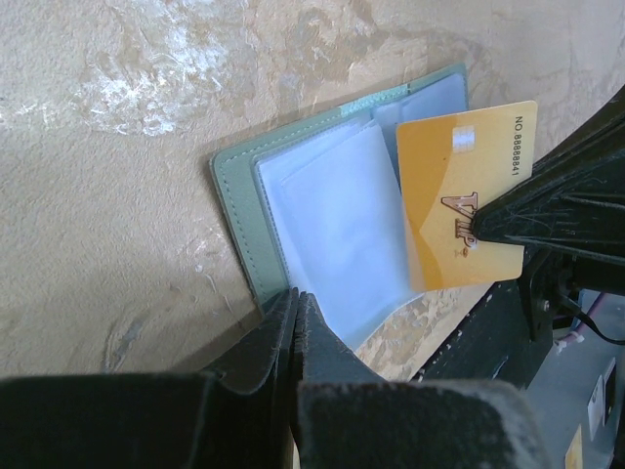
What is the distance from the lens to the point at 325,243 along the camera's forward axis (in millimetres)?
161

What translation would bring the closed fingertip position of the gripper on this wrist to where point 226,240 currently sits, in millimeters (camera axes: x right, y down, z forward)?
(-24, -23, -15)

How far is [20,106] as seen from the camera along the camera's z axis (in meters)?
0.09

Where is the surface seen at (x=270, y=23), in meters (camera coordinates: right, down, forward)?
(-0.017, -0.076, 0.133)

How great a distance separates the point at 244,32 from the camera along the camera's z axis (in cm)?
12.7

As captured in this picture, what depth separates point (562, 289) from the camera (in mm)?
349

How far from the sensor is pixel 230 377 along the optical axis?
71 millimetres

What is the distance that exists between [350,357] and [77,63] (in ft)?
0.33

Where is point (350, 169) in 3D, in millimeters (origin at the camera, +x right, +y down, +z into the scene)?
(13, -29, 164)

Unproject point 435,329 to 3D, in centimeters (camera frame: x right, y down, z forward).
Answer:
(7.2, 5.7, 23.5)

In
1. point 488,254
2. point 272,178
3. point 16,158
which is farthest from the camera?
point 488,254

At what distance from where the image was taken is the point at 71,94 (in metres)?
0.10

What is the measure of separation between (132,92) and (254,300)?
8.0cm

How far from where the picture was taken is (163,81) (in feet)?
0.37

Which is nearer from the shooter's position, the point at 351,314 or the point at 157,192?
the point at 157,192

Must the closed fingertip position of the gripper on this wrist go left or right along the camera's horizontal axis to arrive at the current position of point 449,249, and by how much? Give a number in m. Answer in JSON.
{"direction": "right", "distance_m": 0.069}

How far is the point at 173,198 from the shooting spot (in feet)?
0.39

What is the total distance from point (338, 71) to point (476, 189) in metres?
0.08

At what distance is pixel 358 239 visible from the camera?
0.566ft

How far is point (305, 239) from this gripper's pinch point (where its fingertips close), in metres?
0.02

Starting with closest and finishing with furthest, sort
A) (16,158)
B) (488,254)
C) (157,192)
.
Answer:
1. (16,158)
2. (157,192)
3. (488,254)

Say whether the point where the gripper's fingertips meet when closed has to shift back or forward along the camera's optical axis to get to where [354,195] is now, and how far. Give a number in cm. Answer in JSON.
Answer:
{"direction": "forward", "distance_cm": 1.9}

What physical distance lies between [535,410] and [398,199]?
30.8 cm

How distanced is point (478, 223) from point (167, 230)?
0.412 ft

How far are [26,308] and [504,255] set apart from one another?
0.18 meters

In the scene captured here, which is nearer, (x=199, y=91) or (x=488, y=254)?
(x=199, y=91)
